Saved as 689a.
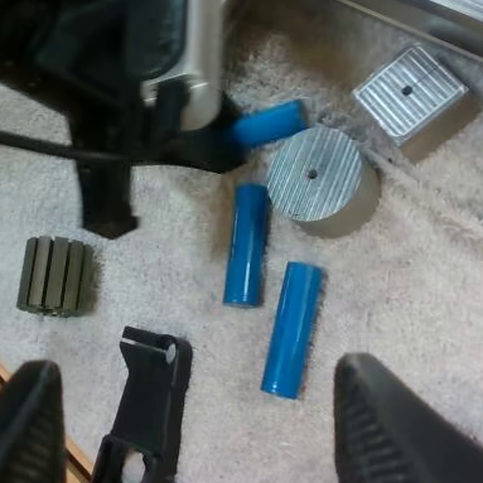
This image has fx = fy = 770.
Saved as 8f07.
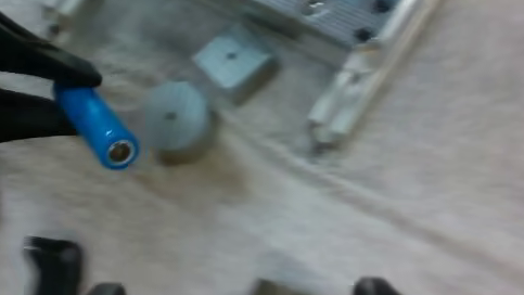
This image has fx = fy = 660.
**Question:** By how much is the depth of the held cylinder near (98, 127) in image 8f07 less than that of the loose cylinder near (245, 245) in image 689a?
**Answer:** 9.6 cm.

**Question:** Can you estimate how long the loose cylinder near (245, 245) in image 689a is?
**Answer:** ~6.3 cm.

